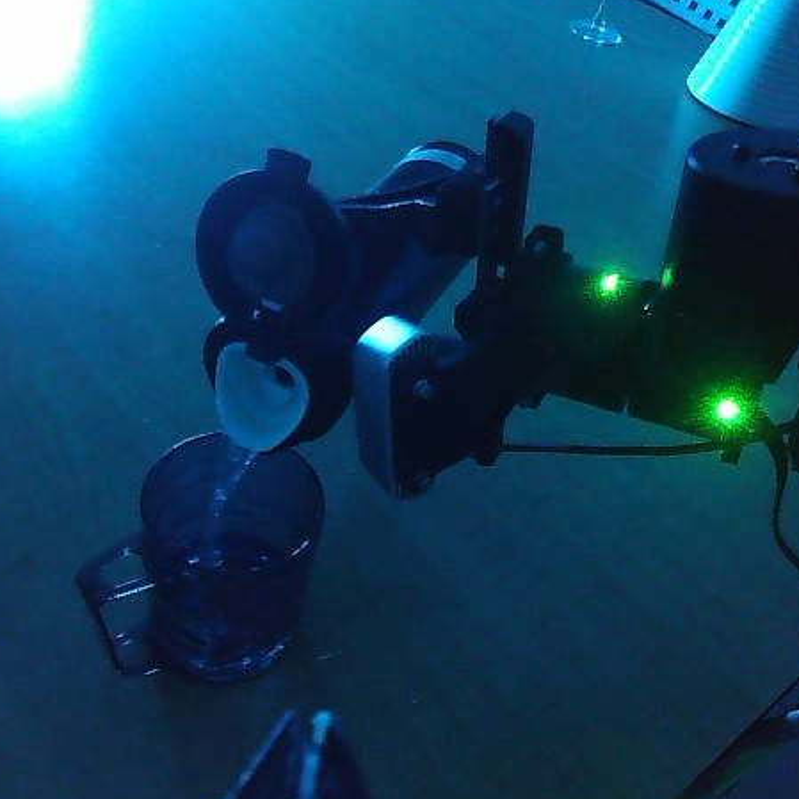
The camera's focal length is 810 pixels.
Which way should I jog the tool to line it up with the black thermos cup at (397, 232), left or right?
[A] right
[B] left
[A] right

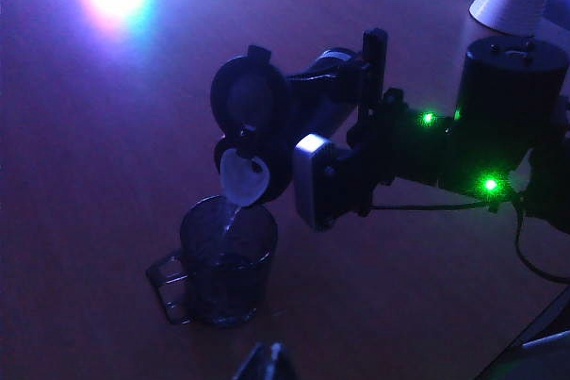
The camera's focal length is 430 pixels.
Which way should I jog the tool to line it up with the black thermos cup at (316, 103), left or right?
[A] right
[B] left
[A] right

